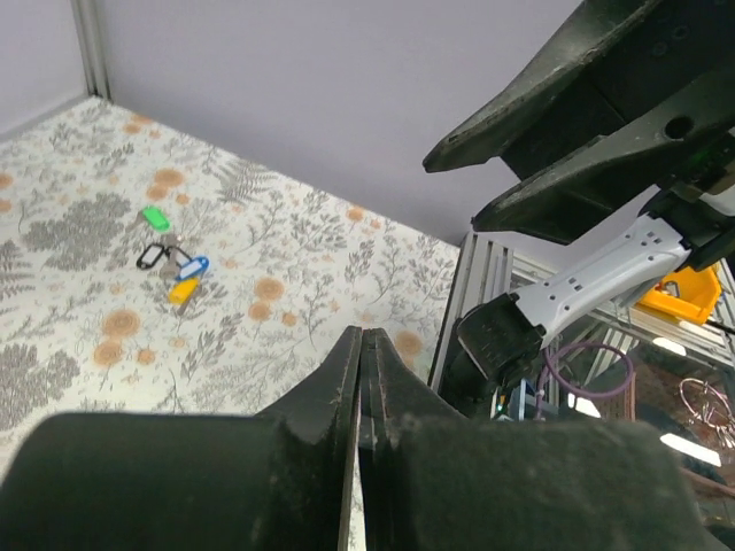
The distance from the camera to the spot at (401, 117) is 71.0 centimetres.
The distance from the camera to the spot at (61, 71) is 74.4 centimetres.
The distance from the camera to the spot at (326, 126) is 75.6 centimetres.
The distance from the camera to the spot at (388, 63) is 66.1 centimetres.
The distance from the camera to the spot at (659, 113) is 15.5 centimetres.
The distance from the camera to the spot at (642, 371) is 70.0 centimetres.
